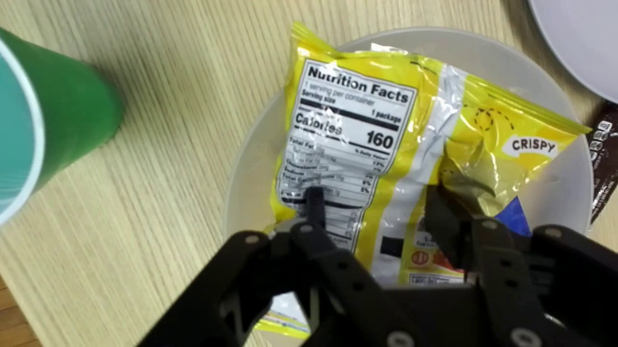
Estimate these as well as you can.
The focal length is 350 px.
Relative to the camera, is the spot at pixel (81, 232) nearer than the yellow snack bag at (347, 135)? -> nope
What's the camera depth reading for the spot at pixel (113, 250)? Reply in plain English. -> The image puts the spot at pixel (113, 250) at a depth of 25.7 centimetres.
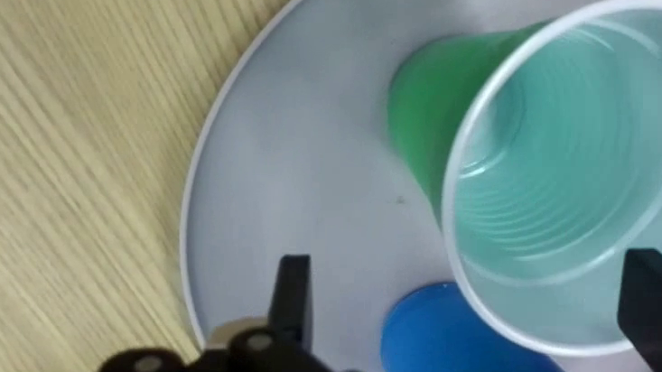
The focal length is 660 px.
Relative to the camera, is the blue cup at (475, 361) nearer than the green cup at (425, 105)? -> nope
What's the camera depth reading for the spot at pixel (507, 124)? Reply in plain English. -> The image puts the spot at pixel (507, 124) at a depth of 27.0 centimetres.
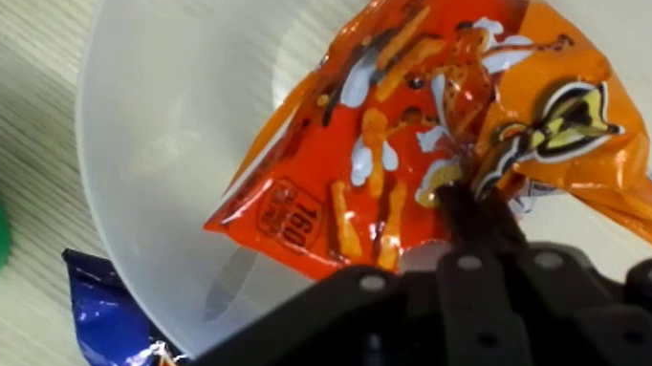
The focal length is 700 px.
Relative to the camera, is the blue bag at (106, 328) nearer than the orange bag at (384, 126)? -> nope
What's the camera depth reading for the spot at pixel (187, 185)? Reply in plain English. -> The image puts the spot at pixel (187, 185) at a depth of 26.7 centimetres.
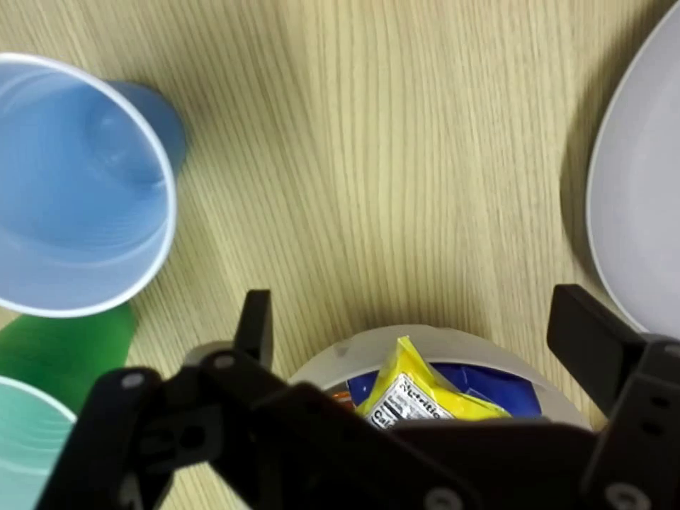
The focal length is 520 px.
Relative to the camera, is the blue cup at (40, 176) nearer than the spot at pixel (242, 127)? -> yep
What's the camera depth reading for the green cup at (47, 347)? Reply in plain English. -> The image puts the green cup at (47, 347) at a depth of 23.2 centimetres.
